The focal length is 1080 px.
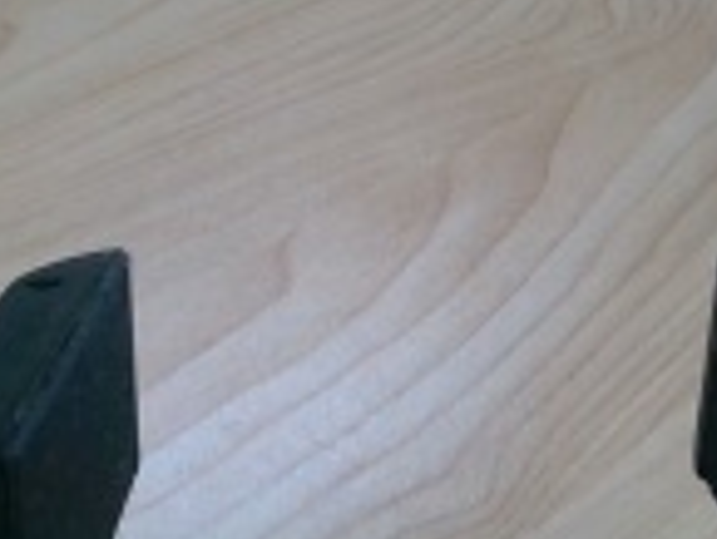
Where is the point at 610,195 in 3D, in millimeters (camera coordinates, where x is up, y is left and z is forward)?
(19, -65, 279)

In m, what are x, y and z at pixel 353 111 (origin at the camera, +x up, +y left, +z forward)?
(0.041, 0.002, 0.279)

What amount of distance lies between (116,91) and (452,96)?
89mm

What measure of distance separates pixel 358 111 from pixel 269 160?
0.03 meters

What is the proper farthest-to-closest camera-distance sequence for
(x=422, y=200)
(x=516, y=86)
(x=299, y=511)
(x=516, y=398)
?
(x=516, y=86) > (x=422, y=200) > (x=516, y=398) > (x=299, y=511)

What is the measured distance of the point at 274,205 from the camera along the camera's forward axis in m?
0.25

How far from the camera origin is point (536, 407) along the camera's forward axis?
23.1cm

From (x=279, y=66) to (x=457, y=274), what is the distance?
0.08m

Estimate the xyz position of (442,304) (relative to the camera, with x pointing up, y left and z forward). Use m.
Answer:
(-0.008, -0.019, 0.243)

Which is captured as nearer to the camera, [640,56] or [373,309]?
[373,309]

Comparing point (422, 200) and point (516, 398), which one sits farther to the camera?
point (422, 200)

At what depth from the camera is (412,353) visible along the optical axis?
0.23 m

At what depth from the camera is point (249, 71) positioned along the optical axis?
0.921 feet

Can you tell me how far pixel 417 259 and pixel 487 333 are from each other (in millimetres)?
24

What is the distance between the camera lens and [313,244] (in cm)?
24.7

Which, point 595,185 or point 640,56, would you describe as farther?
point 640,56

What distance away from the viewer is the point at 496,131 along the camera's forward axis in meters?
0.29

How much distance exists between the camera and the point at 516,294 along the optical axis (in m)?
0.25

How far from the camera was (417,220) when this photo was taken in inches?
10.20

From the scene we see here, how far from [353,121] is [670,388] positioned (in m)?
0.10

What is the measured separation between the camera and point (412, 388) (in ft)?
0.74

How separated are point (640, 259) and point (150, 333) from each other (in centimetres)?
12.2

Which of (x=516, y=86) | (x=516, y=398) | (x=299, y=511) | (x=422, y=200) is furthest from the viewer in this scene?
(x=516, y=86)
